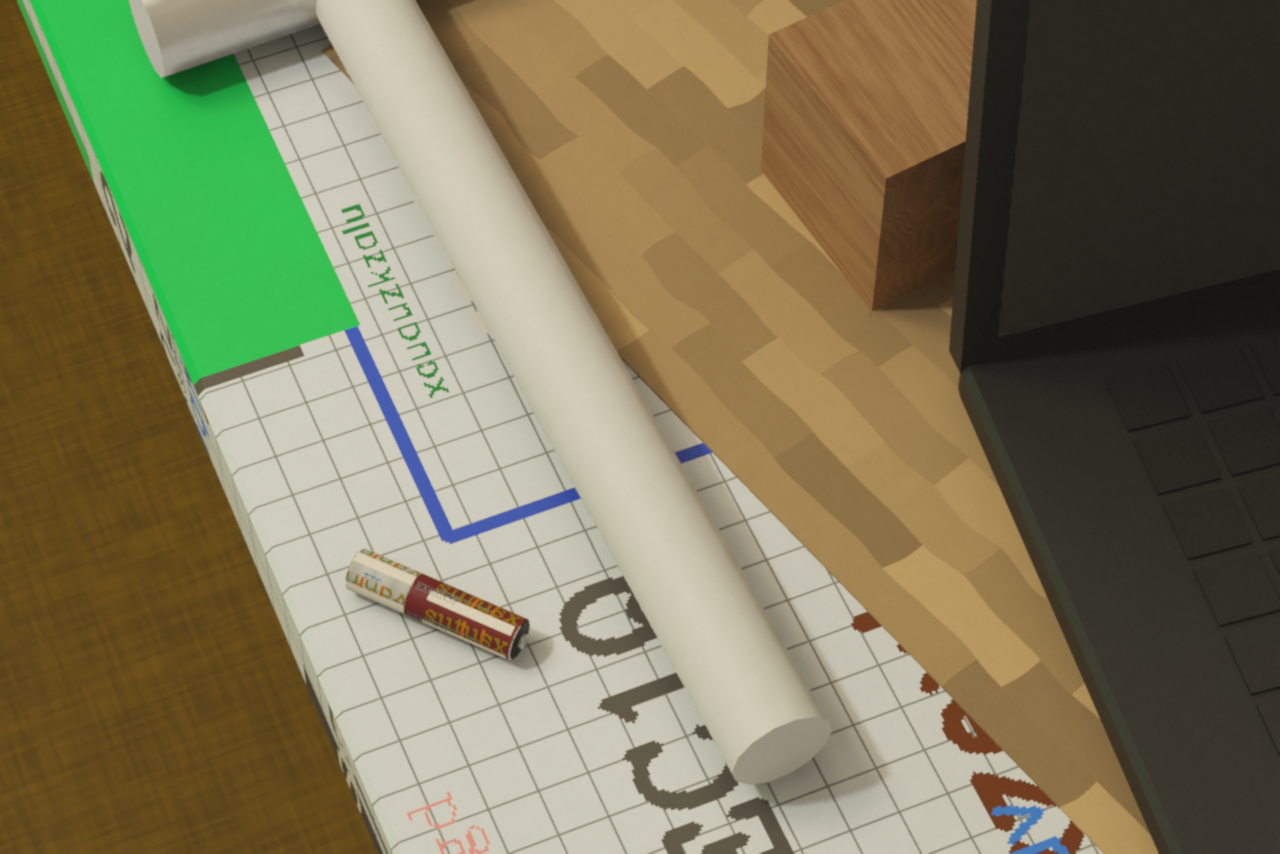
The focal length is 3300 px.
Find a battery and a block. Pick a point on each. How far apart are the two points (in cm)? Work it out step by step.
Battery: pixel (437, 604), depth ≈ 76.8 cm
Block: pixel (873, 136), depth ≈ 79.3 cm
Gap across the image ≈ 15.2 cm
Depth gap = 79.3 - 76.8 = 2.5 cm
Total distance = sqrt(gap across the image^2 + depth gap^2) = sqrt(15.2^2 + 2.5^2) = 15.4 cm
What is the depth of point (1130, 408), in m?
0.796
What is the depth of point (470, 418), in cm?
81.0
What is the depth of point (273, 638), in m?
1.770
